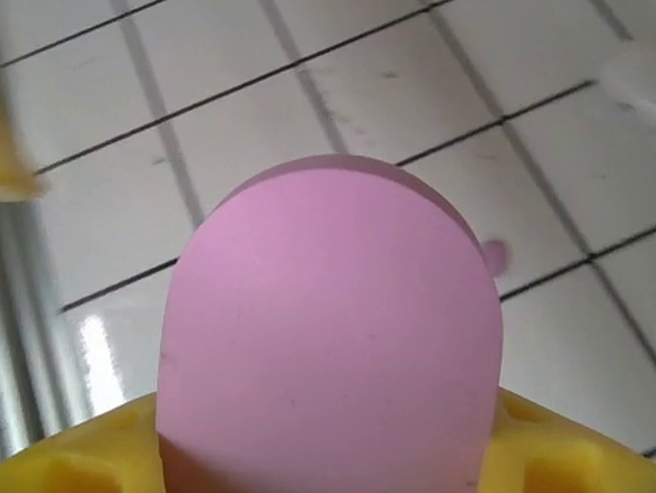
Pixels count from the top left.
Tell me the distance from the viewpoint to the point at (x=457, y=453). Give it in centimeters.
7.3 cm.

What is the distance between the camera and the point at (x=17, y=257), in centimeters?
38.4 cm.

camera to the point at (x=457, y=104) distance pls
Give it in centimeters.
39.2 cm.

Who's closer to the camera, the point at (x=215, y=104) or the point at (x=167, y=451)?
The point at (x=167, y=451).

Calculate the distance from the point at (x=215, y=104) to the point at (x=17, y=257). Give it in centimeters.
16.1 cm.

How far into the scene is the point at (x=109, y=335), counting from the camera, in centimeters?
36.3 cm.

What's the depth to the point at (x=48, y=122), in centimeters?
41.5 cm.

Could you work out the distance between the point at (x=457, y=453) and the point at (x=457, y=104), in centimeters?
34.6 cm.

